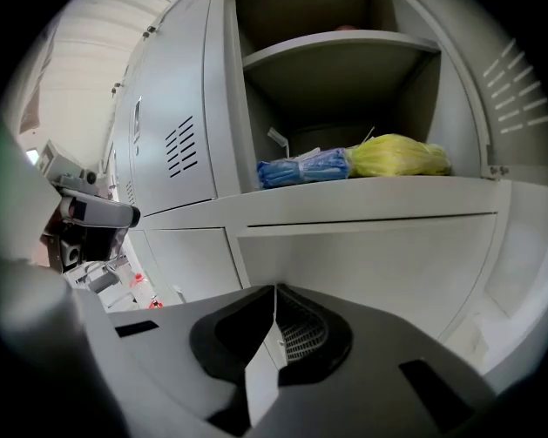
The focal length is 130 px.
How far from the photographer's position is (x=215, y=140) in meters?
0.113

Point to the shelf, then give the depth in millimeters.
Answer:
(362, 201), 83 millimeters

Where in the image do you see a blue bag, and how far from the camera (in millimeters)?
[300, 168], 123 millimeters

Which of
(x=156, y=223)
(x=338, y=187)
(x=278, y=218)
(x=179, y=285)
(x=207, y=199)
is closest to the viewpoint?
(x=338, y=187)

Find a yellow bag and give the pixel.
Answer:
[400,156]

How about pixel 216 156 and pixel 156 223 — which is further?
pixel 156 223

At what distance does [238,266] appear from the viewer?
146 mm

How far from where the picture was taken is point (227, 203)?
12.6cm

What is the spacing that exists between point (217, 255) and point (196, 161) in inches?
4.50

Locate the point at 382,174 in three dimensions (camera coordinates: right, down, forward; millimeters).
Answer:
(105, -43, 102)

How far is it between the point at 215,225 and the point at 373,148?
0.188 metres

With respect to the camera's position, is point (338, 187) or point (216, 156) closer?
point (338, 187)

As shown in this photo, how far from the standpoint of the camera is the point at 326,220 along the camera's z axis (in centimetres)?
9.6

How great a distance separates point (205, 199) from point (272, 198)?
0.082 metres

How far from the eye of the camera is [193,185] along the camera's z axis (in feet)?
0.458

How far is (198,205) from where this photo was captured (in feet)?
0.474

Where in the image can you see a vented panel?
[511,79]

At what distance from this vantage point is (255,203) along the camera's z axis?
11.5 centimetres

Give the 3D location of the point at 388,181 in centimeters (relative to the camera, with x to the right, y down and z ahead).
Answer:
(7.9, -2.6, 7.3)

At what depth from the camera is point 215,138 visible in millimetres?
112

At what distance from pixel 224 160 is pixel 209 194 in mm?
41
